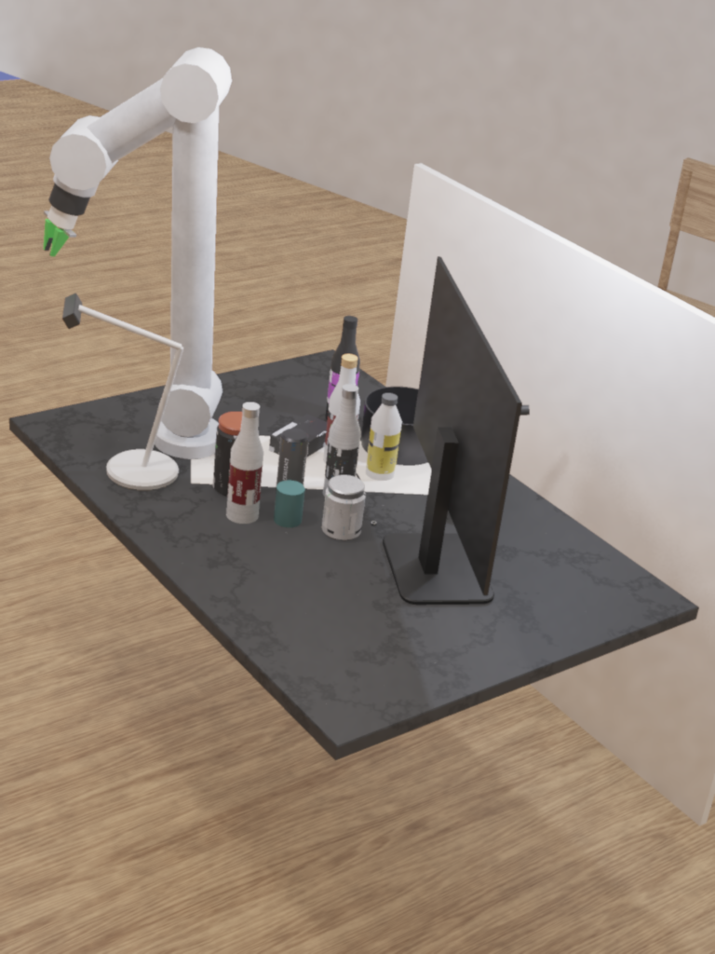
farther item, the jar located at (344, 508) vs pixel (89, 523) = Pixel (89, 523).
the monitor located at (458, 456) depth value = 2.64 metres.
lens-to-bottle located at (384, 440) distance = 3.01 metres.
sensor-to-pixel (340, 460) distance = 2.93 metres.
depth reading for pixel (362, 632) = 2.61 metres.
